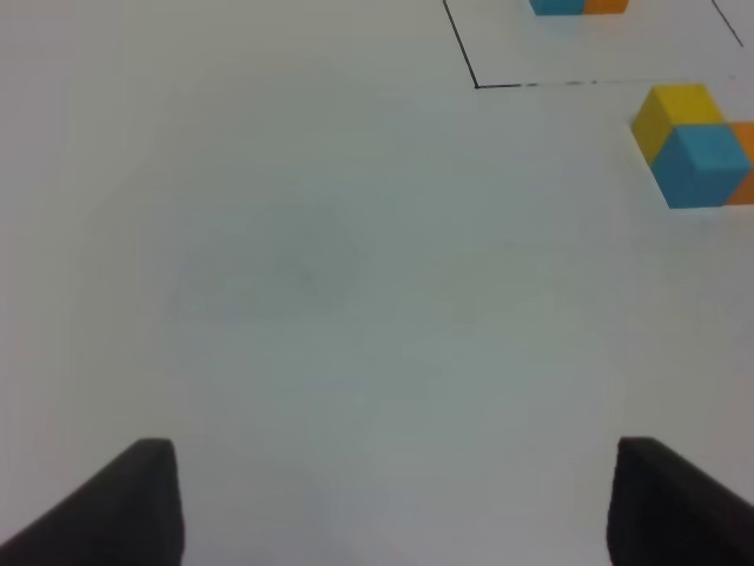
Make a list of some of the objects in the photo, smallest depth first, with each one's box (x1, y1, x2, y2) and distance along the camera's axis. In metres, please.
- blue cube: [652, 124, 752, 209]; 0.453 m
- yellow cube: [631, 84, 725, 166]; 0.484 m

